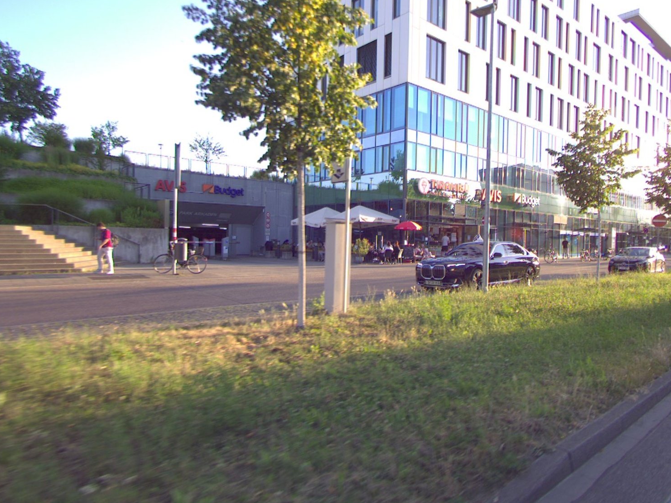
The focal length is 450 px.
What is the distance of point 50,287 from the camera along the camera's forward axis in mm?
12036

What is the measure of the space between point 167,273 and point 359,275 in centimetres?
706

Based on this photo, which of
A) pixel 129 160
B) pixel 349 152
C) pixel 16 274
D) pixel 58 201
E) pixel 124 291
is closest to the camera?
pixel 349 152

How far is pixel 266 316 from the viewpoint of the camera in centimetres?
768

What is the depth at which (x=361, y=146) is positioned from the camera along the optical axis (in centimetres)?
700

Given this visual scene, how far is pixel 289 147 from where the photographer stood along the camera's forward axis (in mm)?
7326

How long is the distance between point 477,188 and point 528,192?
653cm

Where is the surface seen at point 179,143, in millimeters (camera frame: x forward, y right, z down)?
(15396, -5298, -3544)

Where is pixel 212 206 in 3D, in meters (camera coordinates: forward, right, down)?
(33.09, -8.96, -3.20)

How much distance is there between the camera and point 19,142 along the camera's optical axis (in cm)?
2398

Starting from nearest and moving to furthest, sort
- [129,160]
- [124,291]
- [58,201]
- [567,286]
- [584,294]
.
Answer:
[584,294], [124,291], [567,286], [58,201], [129,160]

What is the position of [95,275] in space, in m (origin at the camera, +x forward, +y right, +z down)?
(14.57, -7.67, 0.74)

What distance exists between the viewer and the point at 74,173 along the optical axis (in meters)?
24.5

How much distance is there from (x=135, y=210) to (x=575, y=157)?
754 inches

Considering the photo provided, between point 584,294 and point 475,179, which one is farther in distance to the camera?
point 475,179

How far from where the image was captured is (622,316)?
694 centimetres

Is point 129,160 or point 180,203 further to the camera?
point 180,203

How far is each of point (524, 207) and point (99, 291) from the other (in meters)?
33.0

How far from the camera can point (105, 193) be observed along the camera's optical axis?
2385 cm

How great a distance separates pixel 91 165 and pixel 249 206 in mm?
11035

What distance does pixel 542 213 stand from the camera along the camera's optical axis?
3851 cm

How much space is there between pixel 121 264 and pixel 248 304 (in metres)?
12.2

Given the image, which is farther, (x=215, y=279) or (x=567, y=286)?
(x=215, y=279)
